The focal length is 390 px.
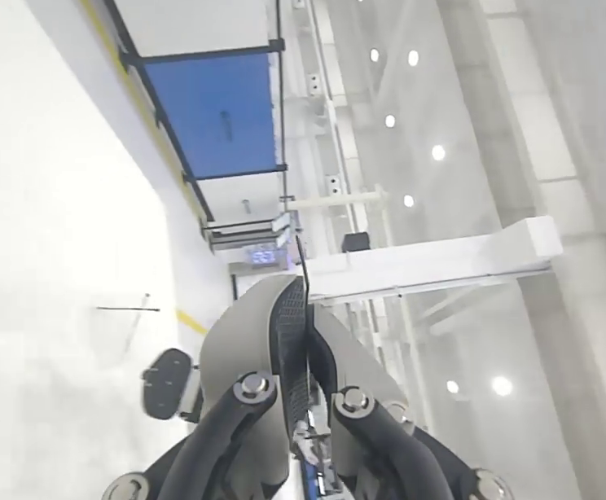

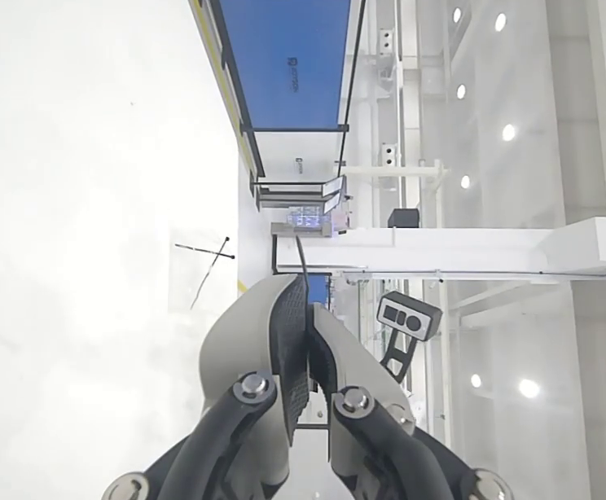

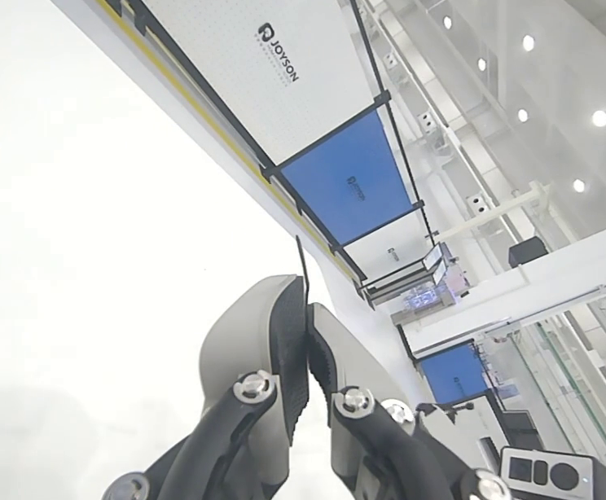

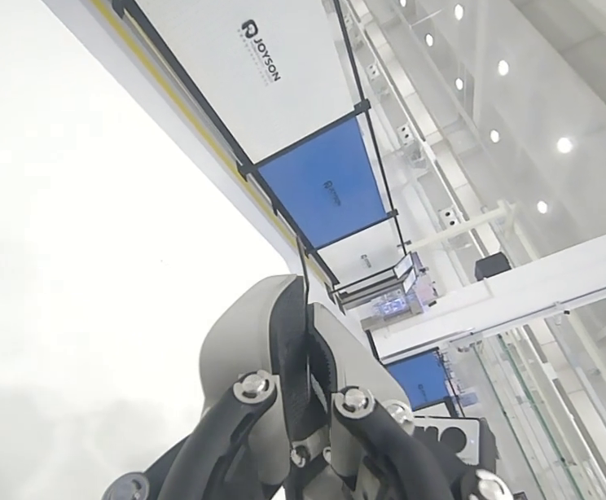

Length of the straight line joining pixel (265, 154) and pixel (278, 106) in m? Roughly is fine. 0.4
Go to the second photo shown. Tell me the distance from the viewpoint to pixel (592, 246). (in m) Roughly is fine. 3.0
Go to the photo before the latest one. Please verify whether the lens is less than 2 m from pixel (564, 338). No
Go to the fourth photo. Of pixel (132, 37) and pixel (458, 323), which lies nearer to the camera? pixel (132, 37)
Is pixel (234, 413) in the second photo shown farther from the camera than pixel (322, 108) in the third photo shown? No
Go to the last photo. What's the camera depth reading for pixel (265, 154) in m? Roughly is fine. 2.7
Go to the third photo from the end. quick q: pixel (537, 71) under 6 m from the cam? Yes
